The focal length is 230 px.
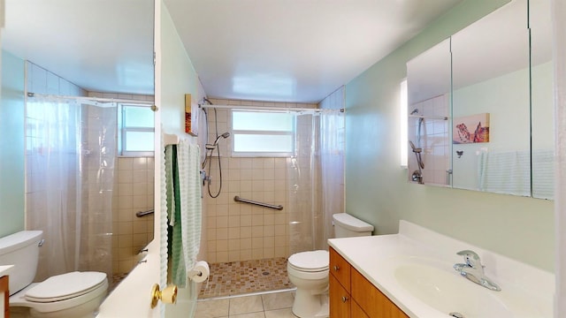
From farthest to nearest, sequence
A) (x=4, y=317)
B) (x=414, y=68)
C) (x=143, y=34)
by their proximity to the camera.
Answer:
(x=414, y=68), (x=143, y=34), (x=4, y=317)

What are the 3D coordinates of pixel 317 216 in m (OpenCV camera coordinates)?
(0.39, 0.67, 2.61)

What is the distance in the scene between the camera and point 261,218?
3131 millimetres

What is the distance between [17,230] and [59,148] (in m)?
0.19

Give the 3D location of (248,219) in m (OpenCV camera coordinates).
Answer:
(-0.47, 0.83, 3.11)

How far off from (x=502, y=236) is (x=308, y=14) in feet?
4.86

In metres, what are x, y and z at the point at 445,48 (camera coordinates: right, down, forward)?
(0.89, -0.61, 1.25)

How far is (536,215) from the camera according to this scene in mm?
924

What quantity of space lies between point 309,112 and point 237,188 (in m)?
1.39

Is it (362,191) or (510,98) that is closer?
(510,98)

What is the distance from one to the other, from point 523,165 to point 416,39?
39.5 inches

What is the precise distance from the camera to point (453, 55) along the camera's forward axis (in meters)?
1.21

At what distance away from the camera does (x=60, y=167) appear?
0.51 m

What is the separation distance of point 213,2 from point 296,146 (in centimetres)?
170

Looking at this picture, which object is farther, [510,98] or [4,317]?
[510,98]

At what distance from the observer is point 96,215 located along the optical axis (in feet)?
2.02

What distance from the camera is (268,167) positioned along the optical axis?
3.15 m

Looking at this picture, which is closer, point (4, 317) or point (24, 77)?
point (4, 317)

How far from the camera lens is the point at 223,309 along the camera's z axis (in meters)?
2.10

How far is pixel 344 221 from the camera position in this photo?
218 cm

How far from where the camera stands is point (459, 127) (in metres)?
1.18

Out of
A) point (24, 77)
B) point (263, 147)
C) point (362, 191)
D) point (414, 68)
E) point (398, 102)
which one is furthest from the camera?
point (263, 147)

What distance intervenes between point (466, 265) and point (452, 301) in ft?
0.59
